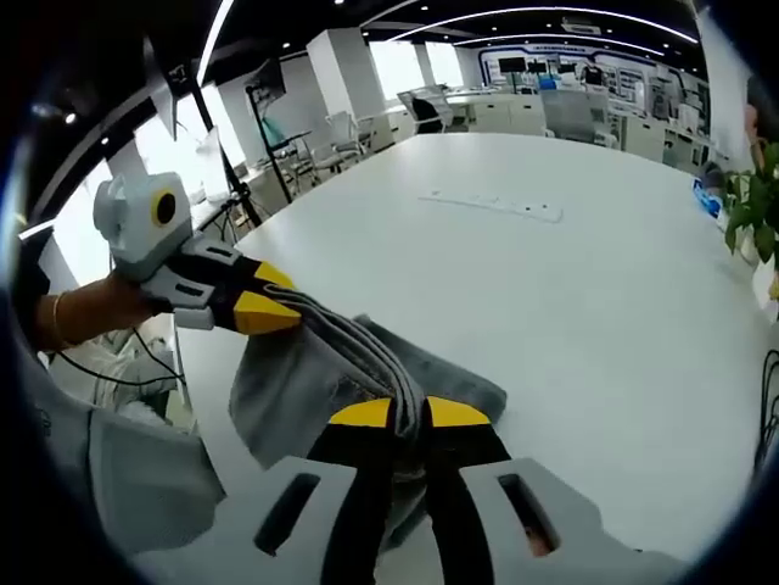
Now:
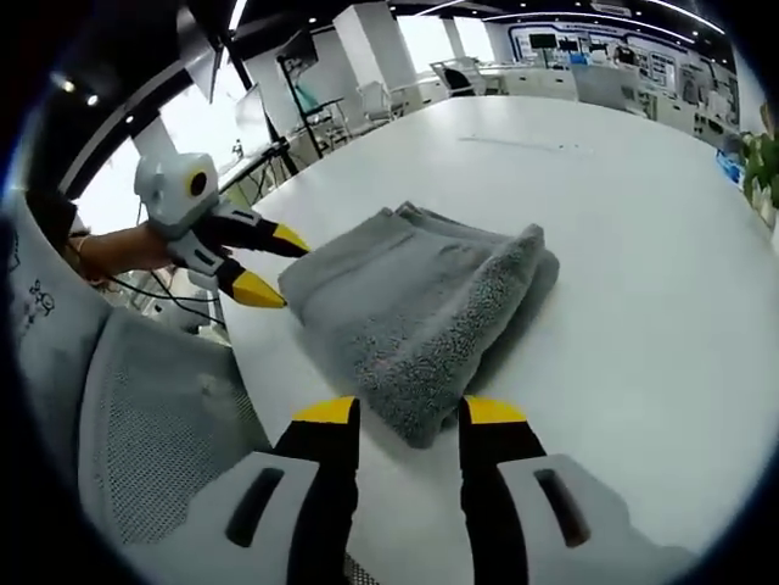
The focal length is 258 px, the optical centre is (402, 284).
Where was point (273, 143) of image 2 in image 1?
[232, 193]
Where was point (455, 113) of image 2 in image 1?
[420, 160]
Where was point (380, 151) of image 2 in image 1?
[338, 210]
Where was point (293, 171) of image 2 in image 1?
[256, 220]
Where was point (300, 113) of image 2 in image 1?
[266, 148]
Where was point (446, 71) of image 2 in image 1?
[413, 101]
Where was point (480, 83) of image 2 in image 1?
[447, 113]
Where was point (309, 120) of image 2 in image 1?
[275, 154]
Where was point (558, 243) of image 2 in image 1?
[519, 356]
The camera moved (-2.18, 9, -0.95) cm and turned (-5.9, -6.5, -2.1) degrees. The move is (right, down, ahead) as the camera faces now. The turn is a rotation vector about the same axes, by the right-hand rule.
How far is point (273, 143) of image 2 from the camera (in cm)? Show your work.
In image 1: (232, 193)
Lens distortion: too large to triangulate
Depth ≈ 66.4 cm
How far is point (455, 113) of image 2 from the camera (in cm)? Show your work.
In image 1: (420, 160)
Lens distortion: too large to triangulate
Depth ≈ 69.2 cm
